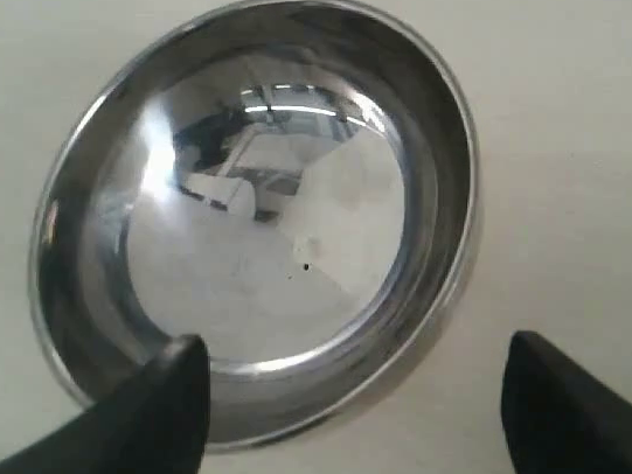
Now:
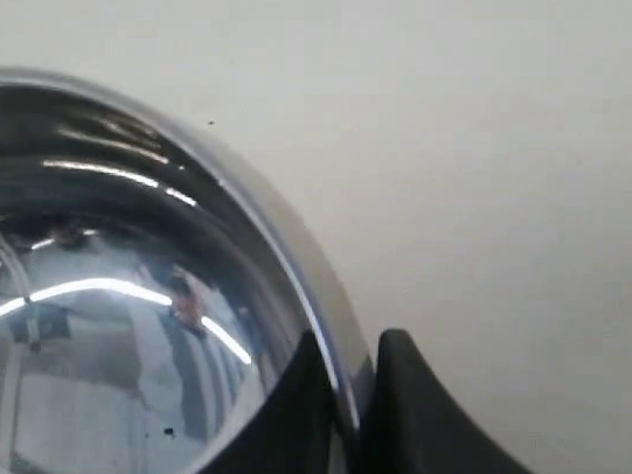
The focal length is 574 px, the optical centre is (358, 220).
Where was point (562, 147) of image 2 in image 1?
[565, 145]
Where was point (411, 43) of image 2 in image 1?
[458, 47]
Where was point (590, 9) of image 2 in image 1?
[600, 42]
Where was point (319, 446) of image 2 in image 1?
on the gripper
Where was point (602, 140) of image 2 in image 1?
[595, 144]
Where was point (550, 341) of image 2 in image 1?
[537, 283]
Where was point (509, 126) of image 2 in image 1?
[527, 124]
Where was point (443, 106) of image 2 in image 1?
[477, 101]
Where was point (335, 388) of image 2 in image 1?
on the gripper
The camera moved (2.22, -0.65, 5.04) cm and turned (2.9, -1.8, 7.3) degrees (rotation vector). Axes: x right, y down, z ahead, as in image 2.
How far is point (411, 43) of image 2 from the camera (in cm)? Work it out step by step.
In image 1: (458, 47)
Lens distortion: small
Without the rotation = (458, 47) rotated by (-2.9, 1.8, -7.3) degrees = (454, 65)
Shift in x = 454 - 411 = 43 px
Pixels from centre = 454 - 358 = 96 px
Depth = (focal length · move right - pixels from centre · move ahead) / shift = (574 · 2.22 - 96 · 5.04) / 43 = (1274.28 - 483.84) / 43 = 790.44 / 43 = 18.4 cm
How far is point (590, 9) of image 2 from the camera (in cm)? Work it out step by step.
In image 1: (600, 42)
Lens distortion: small
Without the rotation = (600, 42) rotated by (-2.9, 1.8, -7.3) degrees = (595, 41)
Shift in y = 41 - 9 = 32 px
Pixels from centre = 41 - 220 = -179 px
Depth = (focal length · move down - pixels from centre · move ahead) / shift = (574 · (-0.65) - (-179) · 5.04) / 32 = (-373.1 - (-902.16)) / 32 = 529.06 / 32 = 16.5 cm
